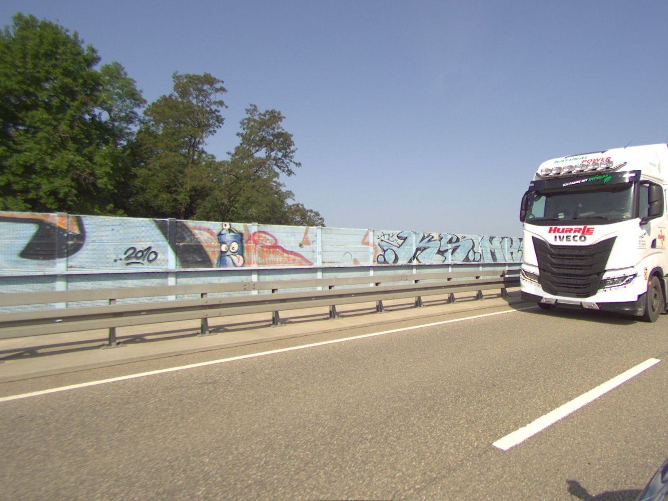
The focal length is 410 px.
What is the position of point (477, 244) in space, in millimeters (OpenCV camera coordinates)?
(5825, -241, 16473)

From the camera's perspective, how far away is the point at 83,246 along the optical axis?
8367 mm

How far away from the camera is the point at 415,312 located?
9.11 metres

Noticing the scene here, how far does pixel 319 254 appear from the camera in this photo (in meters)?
11.8

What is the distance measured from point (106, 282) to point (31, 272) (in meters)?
1.23

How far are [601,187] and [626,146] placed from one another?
1.41m

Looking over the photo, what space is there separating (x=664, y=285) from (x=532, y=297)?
2.72 meters

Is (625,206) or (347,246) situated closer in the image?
(625,206)

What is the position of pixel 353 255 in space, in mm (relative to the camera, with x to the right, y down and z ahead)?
(616, 139, 12579)

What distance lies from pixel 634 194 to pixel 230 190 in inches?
1096

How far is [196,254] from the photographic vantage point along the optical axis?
9.72m

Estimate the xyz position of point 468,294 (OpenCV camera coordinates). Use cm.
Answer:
(427, 135, 1296)

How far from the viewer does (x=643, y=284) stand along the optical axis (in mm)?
8063

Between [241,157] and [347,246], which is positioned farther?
[241,157]

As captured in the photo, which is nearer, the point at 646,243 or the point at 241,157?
the point at 646,243

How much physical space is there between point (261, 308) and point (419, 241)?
843 centimetres

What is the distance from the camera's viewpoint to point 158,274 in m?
9.22

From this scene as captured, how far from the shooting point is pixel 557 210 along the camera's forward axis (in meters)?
10.5

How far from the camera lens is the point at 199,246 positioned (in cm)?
976

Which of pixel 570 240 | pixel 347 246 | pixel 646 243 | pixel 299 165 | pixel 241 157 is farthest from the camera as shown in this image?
pixel 299 165

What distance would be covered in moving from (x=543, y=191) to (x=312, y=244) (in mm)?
6098

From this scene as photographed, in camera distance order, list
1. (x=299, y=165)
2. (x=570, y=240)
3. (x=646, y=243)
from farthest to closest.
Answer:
(x=299, y=165), (x=570, y=240), (x=646, y=243)

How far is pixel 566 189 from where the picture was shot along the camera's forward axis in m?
9.46
